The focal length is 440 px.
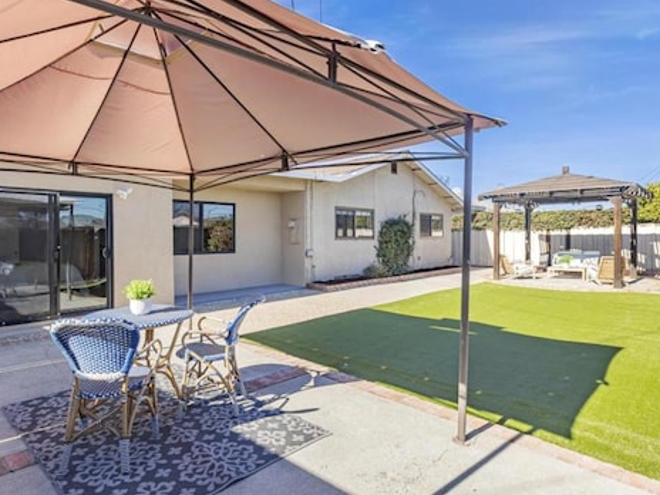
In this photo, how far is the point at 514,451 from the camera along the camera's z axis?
3.58m

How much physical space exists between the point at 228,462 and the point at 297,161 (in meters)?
3.96

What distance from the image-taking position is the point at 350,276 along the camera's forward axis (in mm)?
14409

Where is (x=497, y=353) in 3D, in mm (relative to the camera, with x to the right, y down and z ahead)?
(2378, 1512, 6427)

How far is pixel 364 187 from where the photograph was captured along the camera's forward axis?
15.0 meters

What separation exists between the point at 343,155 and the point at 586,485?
4.02 metres

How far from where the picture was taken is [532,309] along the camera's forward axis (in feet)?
32.7

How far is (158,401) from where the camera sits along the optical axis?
172 inches

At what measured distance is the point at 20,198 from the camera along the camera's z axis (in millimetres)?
7234

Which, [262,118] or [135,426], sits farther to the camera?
[262,118]

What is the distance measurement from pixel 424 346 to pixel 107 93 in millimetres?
5429

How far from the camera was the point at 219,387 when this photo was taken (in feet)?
15.8

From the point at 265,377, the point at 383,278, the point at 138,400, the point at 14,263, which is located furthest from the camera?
the point at 383,278

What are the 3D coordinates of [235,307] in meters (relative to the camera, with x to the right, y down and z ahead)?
(-2.08, 1.31, 9.53)

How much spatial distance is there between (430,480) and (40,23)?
4.25 metres

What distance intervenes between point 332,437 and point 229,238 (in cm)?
894

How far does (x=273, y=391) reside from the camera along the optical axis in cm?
472

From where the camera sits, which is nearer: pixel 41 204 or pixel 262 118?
pixel 262 118

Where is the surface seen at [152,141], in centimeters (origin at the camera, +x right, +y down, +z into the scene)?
(-236, -141, 571)

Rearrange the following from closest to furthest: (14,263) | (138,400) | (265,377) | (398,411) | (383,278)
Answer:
(138,400) → (398,411) → (265,377) → (14,263) → (383,278)

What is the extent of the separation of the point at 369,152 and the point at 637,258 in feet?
55.6

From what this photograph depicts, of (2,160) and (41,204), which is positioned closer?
(2,160)

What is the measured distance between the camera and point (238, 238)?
1226cm
